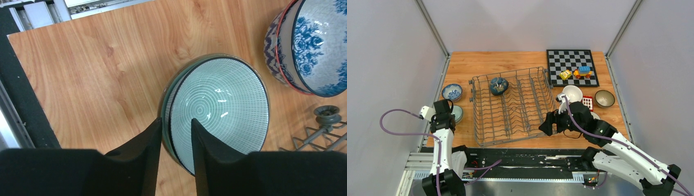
What's the distance from the claw tips to the blue-and-white bowl at pixel [315, 49]? No need to be exact.
Answer:
I estimate 22 centimeters.
Would a move to the left bring the gripper in line with the pale green bowl at pixel [221, 118]?
Answer:
No
if the hand moves 6 centimeters straight ahead, does it still fall short of the pale green bowl at pixel [221, 118]
Answer:
No
